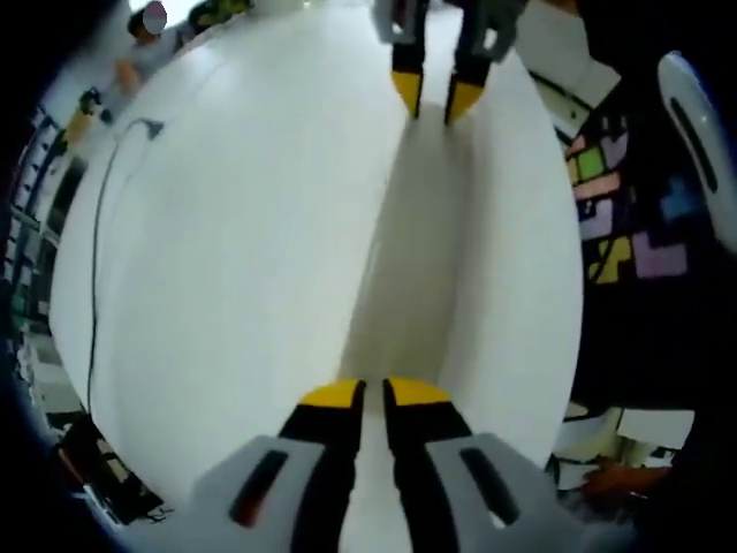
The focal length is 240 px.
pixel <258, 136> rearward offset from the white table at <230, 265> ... 1 inch
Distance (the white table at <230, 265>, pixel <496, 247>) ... 8 inches
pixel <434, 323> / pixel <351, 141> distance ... 6 inches
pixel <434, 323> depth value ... 5 inches
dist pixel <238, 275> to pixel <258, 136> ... 6 inches
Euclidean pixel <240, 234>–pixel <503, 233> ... 8 inches
